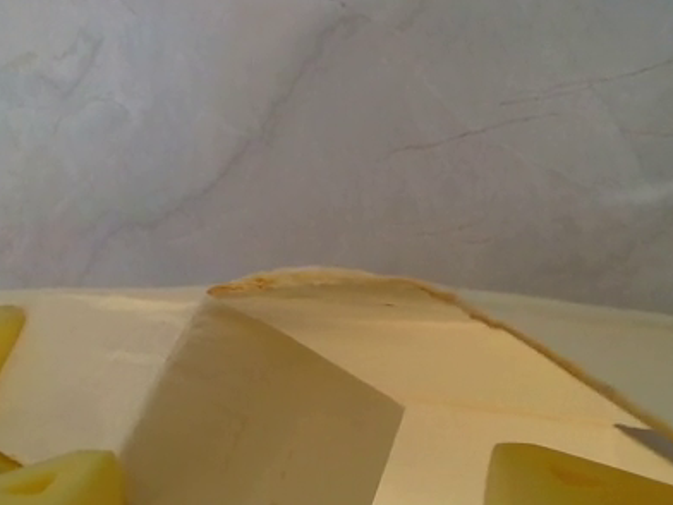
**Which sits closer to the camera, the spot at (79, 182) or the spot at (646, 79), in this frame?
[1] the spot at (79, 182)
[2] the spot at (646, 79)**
[2]

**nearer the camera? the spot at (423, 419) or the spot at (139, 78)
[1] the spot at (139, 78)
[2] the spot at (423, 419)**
[2]

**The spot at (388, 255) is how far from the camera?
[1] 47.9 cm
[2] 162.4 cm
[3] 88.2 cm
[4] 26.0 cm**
[4]

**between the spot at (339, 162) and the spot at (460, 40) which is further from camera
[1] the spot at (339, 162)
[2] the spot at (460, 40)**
[1]

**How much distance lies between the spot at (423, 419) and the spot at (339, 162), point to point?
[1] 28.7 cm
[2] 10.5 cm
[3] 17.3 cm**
[2]

